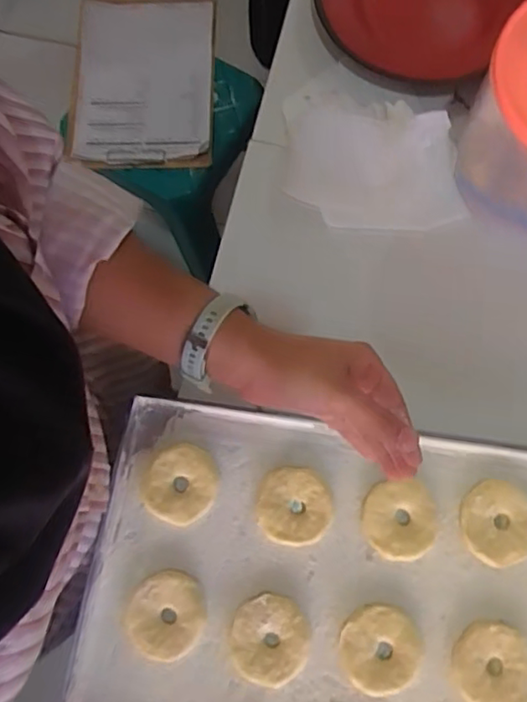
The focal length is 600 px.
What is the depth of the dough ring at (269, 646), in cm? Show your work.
Edge pixels: (269, 592), (269, 689)
Physical size ≈ 7.2 cm
Size in pixels = 689 − 592 = 97 px
Depth = focal length × physical size / size in pixels = 600 × 7.2 / 97 = 44.5 cm
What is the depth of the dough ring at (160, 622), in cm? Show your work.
Edge pixels: (165, 570), (165, 663)
Physical size ≈ 6.9 cm
Size in pixels = 663 − 570 = 93 px
Depth = focal length × physical size / size in pixels = 600 × 6.9 / 93 = 44.5 cm
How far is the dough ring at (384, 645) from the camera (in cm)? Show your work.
Edge pixels: (380, 604), (380, 697)
Physical size ≈ 6.8 cm
Size in pixels = 697 − 604 = 93 px
Depth = focal length × physical size / size in pixels = 600 × 6.8 / 93 = 43.9 cm
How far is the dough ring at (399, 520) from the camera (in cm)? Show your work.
Edge pixels: (401, 480), (401, 562)
Physical size ≈ 6.4 cm
Size in pixels = 562 − 480 = 82 px
Depth = focal length × physical size / size in pixels = 600 × 6.4 / 82 = 46.8 cm
